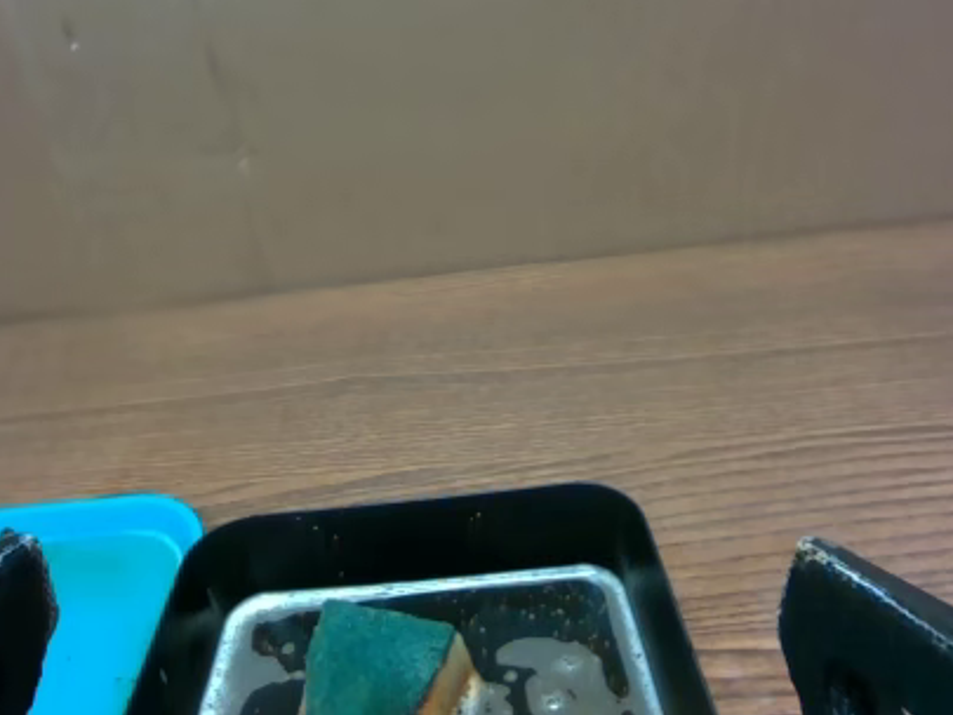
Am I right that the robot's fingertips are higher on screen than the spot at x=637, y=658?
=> yes
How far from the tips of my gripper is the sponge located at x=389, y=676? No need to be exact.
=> 7 in
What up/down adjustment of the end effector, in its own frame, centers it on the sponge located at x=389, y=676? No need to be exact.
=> 6 in down
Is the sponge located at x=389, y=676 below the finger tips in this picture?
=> yes
